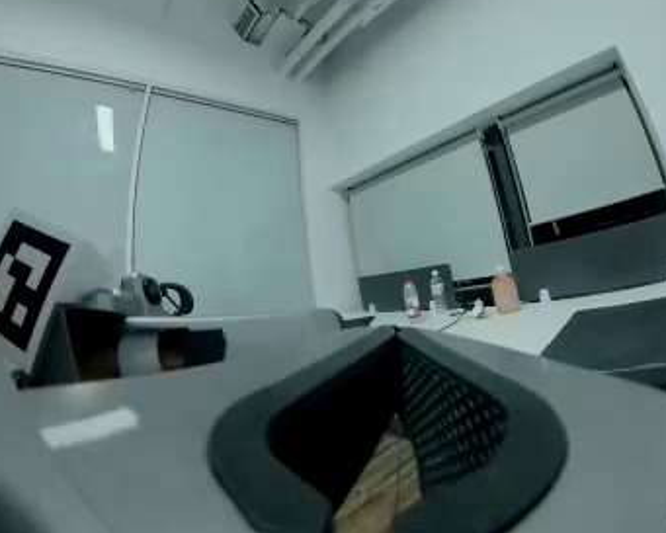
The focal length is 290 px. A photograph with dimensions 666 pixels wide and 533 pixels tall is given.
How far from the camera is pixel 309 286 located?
2185 millimetres

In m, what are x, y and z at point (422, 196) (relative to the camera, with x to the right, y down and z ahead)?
(0.565, -0.435, 1.774)

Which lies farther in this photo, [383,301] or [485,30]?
[383,301]

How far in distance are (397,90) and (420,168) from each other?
1.830 ft

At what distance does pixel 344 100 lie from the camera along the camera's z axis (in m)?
2.124

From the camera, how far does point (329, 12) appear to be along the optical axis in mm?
1516

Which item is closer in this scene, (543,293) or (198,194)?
(543,293)

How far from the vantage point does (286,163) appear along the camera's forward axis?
2165mm

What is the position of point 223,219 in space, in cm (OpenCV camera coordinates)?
(-71.1, -27.9, 190.7)

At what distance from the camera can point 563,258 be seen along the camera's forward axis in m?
0.974

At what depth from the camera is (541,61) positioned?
2.992 ft

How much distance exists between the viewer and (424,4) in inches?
54.40

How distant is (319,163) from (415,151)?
874mm

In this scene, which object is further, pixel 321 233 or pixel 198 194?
pixel 321 233

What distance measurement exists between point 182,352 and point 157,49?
2.428 meters

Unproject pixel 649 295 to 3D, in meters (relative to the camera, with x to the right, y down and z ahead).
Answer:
(0.984, 0.172, 0.643)

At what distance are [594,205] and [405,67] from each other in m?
1.438

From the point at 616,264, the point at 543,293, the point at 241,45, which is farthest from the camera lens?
the point at 241,45

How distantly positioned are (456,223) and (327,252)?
101.2 centimetres

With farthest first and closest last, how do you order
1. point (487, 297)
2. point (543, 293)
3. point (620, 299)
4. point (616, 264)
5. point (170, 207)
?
point (170, 207) → point (487, 297) → point (543, 293) → point (616, 264) → point (620, 299)

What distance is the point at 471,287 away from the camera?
1.580 meters

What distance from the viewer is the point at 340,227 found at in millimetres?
2355

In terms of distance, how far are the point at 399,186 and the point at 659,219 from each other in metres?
1.518
